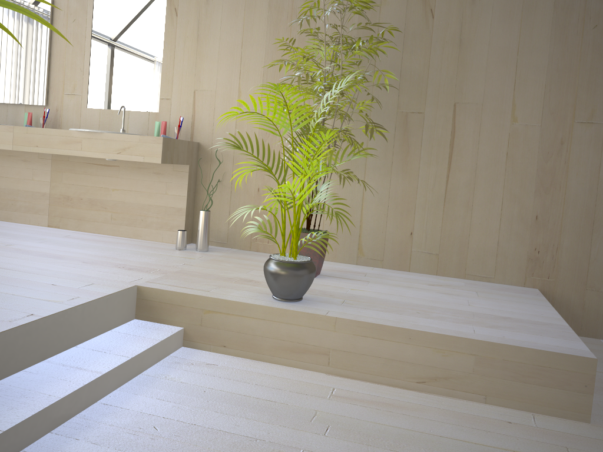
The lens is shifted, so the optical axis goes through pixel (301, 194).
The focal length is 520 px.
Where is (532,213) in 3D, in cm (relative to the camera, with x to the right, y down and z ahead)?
(149, 12, 336)

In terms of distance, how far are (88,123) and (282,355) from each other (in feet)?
9.09

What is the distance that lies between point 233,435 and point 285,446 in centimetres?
18

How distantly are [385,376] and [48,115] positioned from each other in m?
3.50

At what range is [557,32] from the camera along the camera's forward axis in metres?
3.29

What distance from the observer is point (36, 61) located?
14.1 ft

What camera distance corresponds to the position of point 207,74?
393 centimetres

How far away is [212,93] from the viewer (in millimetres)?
3918

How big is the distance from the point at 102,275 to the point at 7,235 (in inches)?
55.1

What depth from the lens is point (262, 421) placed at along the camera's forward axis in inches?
73.5

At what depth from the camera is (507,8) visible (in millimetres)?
3363

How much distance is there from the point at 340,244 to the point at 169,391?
74.0 inches

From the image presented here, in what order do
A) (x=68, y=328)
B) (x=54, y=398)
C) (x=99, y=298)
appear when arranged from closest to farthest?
1. (x=54, y=398)
2. (x=68, y=328)
3. (x=99, y=298)

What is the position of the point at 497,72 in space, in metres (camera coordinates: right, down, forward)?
(1.27, -0.80, 3.39)

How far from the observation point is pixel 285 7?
3751 mm

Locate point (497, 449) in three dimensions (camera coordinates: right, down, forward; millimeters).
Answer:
(682, 886, 1809)

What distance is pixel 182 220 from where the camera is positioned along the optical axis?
12.7ft

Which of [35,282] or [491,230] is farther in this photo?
[491,230]

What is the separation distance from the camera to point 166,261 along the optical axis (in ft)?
10.6

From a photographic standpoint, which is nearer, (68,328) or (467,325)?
(68,328)

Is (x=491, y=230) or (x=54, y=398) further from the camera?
(x=491, y=230)

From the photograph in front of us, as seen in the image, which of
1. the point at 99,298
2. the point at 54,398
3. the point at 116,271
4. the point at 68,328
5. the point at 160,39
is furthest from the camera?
the point at 160,39

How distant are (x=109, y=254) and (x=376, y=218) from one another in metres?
1.78
